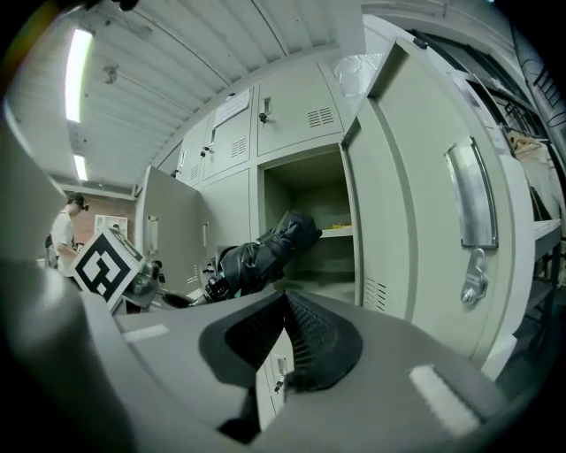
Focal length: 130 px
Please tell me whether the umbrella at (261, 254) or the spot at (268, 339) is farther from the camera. The umbrella at (261, 254).
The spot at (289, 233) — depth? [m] ~0.21m.
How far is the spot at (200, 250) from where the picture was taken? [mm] ~476mm.
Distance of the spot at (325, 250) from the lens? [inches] ~26in.
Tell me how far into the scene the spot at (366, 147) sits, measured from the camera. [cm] ~20cm.
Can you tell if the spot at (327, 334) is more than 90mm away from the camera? Nope.
